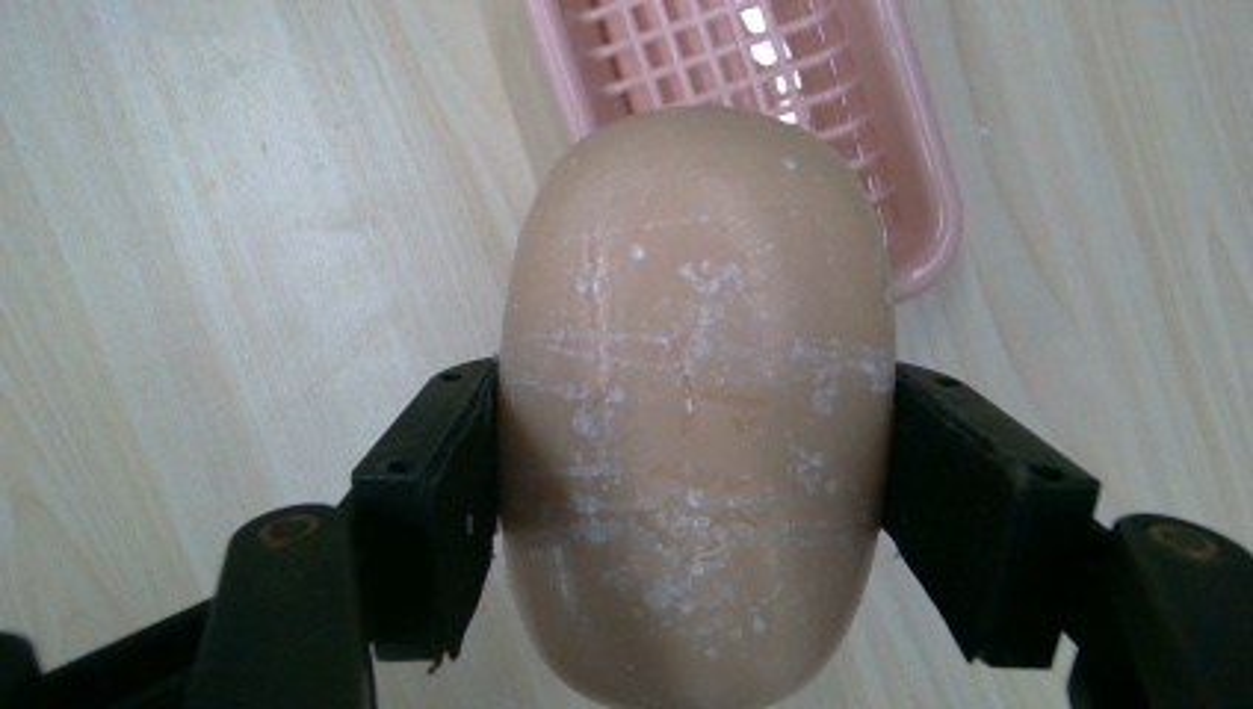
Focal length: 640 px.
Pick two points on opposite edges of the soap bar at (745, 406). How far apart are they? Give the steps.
Real size ≈ 5.0 cm
Edge pixels: (500, 406), (890, 406)
Size in pixels = 890 − 500 = 390 px
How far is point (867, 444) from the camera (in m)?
0.081
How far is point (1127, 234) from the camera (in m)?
0.189
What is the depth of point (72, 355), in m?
0.184
